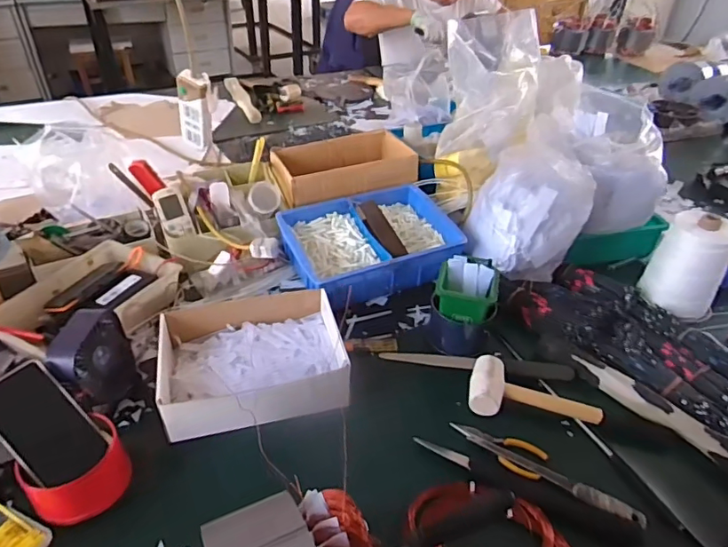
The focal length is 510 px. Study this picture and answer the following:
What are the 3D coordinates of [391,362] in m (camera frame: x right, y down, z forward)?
(0.040, 0.133, 0.765)

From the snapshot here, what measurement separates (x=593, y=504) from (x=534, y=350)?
0.816 feet

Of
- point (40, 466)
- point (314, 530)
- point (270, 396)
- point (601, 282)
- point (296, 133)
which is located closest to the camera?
point (314, 530)

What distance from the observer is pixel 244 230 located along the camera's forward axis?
93.5cm

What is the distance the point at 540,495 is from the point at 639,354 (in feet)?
0.967

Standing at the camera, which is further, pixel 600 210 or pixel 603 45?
pixel 603 45

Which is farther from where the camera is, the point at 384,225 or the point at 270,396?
the point at 384,225

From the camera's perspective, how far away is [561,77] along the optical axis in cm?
117.7

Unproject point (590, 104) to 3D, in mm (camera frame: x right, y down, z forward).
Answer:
(449, -335, 1019)

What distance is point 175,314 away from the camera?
76.0cm

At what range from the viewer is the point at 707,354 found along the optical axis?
77.7 centimetres

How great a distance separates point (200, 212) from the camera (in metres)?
0.922

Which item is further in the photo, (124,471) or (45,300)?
(45,300)

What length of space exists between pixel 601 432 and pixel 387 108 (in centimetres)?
119.5

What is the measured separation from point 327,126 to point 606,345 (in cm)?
101.4

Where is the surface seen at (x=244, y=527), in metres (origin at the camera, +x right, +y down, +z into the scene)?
(-0.088, 0.187, 0.380)

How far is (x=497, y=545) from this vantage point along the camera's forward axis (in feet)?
1.851

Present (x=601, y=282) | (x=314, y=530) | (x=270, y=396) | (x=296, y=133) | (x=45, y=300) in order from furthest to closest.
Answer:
1. (x=296, y=133)
2. (x=601, y=282)
3. (x=45, y=300)
4. (x=270, y=396)
5. (x=314, y=530)

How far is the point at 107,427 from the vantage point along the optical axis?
60.0 centimetres

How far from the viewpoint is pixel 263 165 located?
1032 millimetres

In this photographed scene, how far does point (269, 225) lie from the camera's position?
0.938m

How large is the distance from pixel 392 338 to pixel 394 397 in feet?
0.410

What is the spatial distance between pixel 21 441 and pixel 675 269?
96.3 cm
